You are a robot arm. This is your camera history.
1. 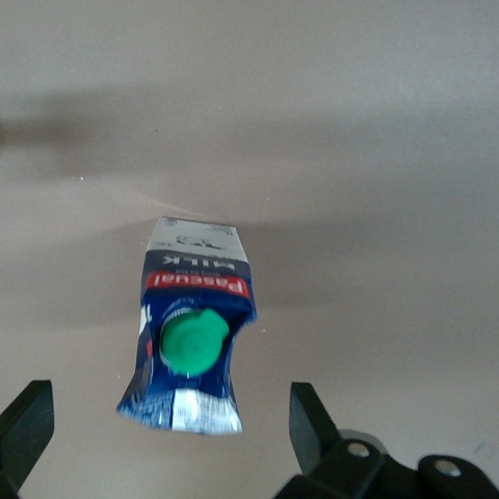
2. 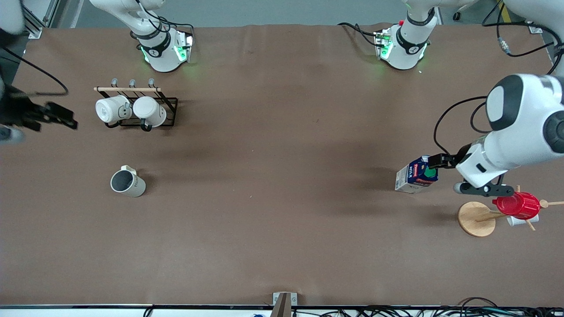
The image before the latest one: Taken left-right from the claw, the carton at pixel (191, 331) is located 0.8 cm to the right.
